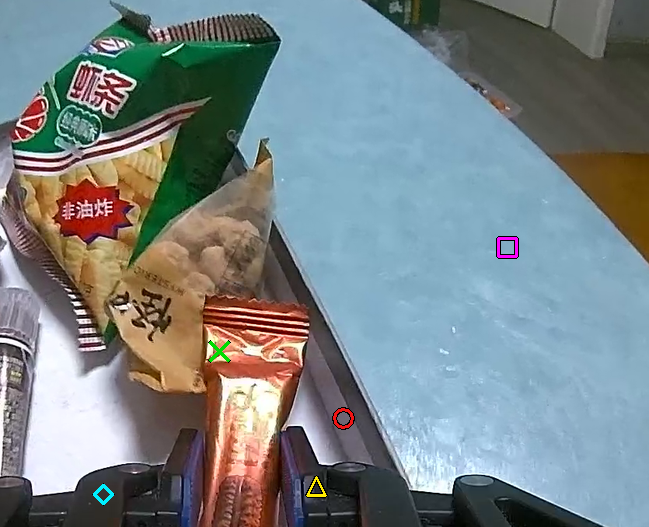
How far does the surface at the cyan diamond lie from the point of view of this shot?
Close to 79 millimeters.
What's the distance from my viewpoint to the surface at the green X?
Looks like 150 millimeters.
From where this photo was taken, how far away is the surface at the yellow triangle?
It's roughly 99 millimeters from the lens.
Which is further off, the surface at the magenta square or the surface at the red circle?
The surface at the magenta square is further away.
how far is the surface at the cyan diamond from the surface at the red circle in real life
94 millimeters or so.
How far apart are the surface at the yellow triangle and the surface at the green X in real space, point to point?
Somewhere around 60 millimeters.
